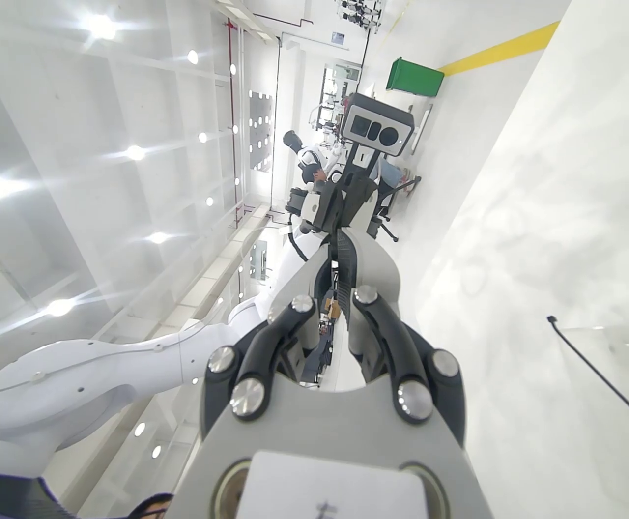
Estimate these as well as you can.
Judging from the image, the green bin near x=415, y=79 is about 50 centimeters long.
